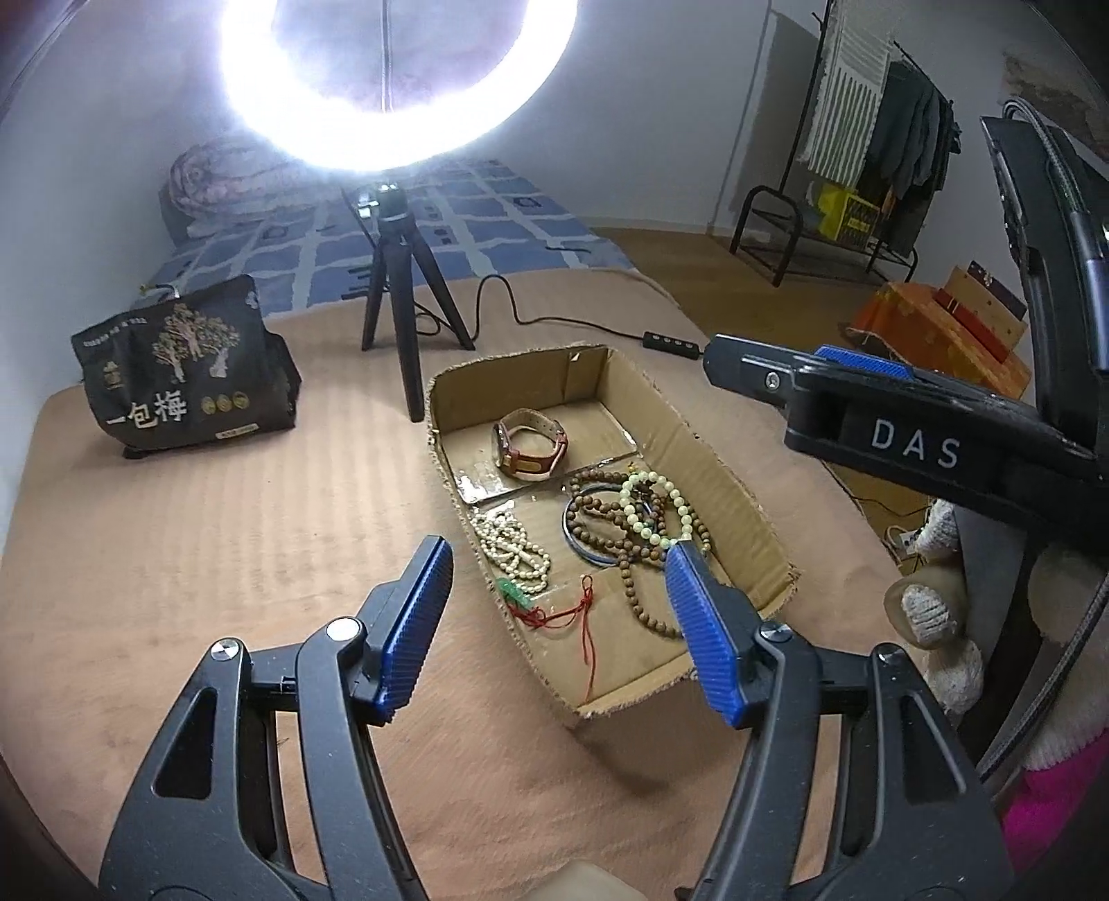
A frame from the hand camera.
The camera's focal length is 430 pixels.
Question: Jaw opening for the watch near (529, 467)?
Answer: Approximately 0.055m

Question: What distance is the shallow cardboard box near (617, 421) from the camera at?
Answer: Approximately 0.376m

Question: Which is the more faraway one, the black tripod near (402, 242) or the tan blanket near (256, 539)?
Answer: The black tripod

